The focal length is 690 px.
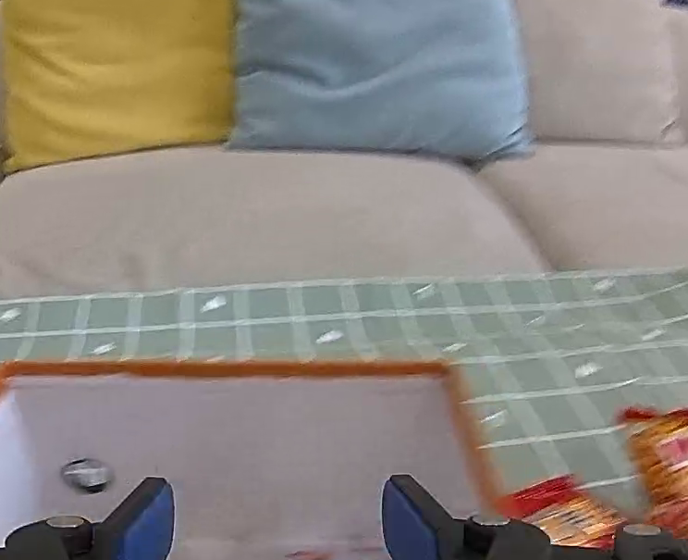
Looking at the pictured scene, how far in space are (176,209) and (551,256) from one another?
433 mm

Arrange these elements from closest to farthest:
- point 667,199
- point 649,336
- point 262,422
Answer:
point 262,422 → point 649,336 → point 667,199

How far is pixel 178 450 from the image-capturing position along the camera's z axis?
1.057ft

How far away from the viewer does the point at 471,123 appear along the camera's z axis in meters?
0.99

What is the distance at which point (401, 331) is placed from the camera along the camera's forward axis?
0.57m

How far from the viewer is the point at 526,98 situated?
42.42 inches

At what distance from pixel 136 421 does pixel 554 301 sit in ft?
1.45

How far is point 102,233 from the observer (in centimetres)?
72.4

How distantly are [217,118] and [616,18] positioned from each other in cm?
72.2

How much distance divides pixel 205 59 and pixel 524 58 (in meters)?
0.51

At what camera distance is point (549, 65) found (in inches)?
42.42

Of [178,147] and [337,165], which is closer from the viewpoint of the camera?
[337,165]

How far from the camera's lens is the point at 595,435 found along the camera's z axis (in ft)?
1.46

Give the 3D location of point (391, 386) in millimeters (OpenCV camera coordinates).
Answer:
(22, 48, 310)

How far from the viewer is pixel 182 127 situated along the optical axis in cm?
102.4

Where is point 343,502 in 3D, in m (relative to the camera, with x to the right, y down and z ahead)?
(0.001, 0.112, 0.338)

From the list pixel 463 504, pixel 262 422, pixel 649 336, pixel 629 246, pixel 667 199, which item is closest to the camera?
pixel 463 504

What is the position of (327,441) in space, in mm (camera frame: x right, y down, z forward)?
(-7, 76, 322)

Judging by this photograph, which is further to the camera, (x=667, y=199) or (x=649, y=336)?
(x=667, y=199)

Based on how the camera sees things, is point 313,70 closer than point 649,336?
No

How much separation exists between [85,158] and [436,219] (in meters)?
0.56

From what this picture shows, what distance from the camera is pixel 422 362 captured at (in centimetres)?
30.7

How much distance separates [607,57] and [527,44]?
0.524 ft
